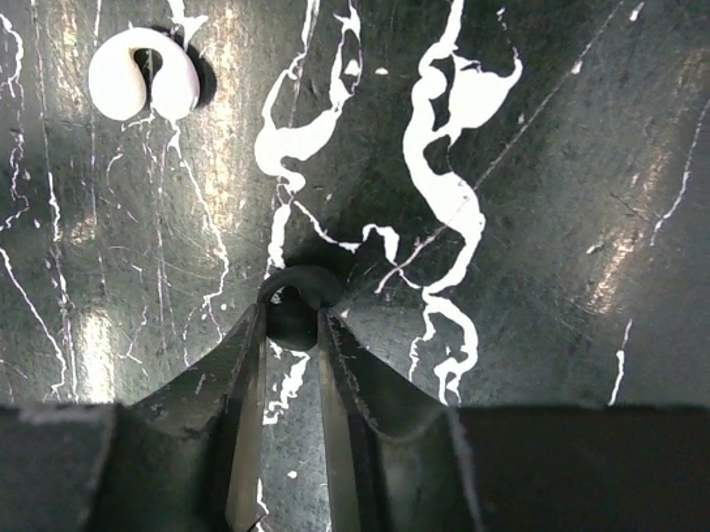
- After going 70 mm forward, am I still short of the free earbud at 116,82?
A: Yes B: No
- B: No
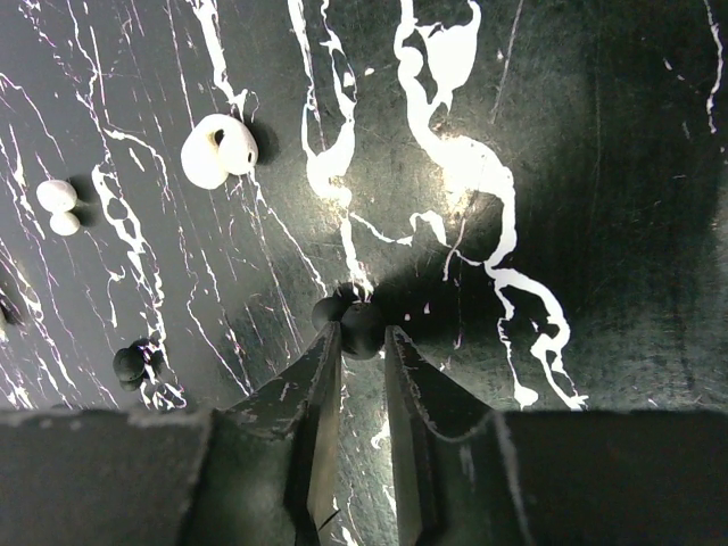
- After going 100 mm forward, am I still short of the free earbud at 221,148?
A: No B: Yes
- A: No
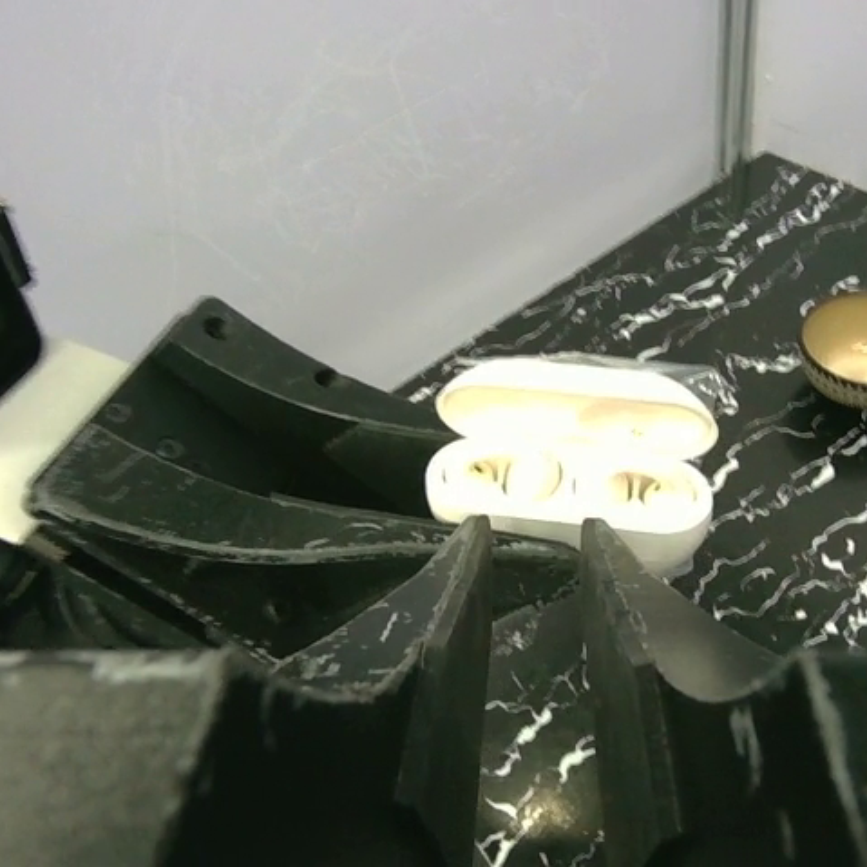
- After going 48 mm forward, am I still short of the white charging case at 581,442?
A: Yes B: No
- B: No
